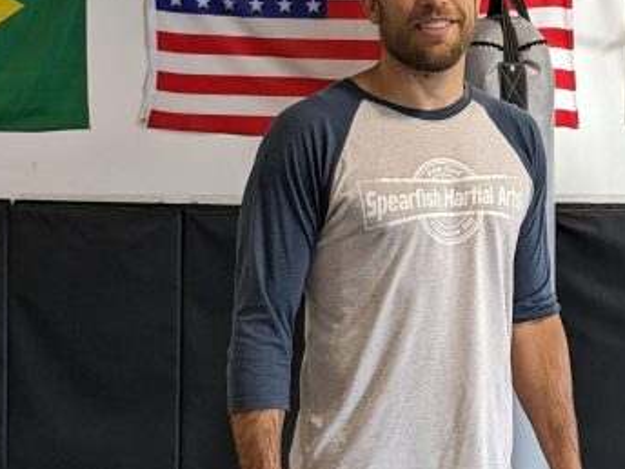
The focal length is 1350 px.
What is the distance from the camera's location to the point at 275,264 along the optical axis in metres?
1.86

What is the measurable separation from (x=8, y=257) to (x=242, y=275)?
9.52ft

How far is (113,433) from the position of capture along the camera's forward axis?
15.2 feet

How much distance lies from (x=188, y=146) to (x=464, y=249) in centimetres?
310

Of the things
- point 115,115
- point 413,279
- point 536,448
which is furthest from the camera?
point 115,115

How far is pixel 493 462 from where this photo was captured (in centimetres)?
192

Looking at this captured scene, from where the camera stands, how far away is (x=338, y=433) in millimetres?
1884

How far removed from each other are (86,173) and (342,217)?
3188mm

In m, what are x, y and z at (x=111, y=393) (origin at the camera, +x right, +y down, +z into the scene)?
(-0.68, 0.54, 4.62)

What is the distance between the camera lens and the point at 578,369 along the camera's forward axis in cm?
447

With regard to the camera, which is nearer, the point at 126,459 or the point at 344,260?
the point at 344,260

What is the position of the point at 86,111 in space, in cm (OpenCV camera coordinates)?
(-82, -45, 493)

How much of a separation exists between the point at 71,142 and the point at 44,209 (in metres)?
0.41

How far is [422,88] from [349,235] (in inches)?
9.9

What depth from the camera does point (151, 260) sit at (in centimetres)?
458

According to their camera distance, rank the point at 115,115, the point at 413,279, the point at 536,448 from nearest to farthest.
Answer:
the point at 413,279 < the point at 536,448 < the point at 115,115

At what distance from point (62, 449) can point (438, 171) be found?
9.98 ft

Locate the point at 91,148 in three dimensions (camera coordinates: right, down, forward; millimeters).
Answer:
(-802, -315, 4937)

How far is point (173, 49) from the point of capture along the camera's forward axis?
4.88 metres

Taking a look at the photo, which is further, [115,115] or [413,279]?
[115,115]

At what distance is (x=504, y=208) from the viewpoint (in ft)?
6.36

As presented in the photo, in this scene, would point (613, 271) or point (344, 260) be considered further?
point (613, 271)

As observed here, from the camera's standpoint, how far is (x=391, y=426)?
1.87 metres
